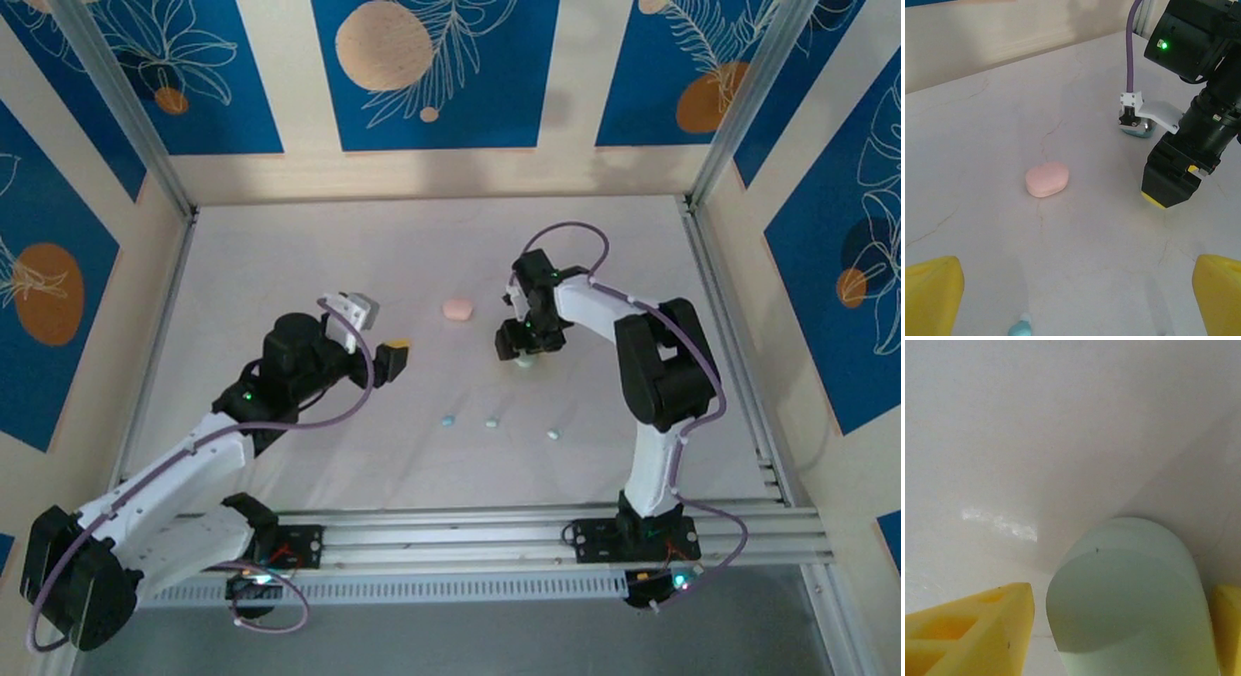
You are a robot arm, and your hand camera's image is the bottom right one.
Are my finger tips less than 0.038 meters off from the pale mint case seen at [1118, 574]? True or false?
true
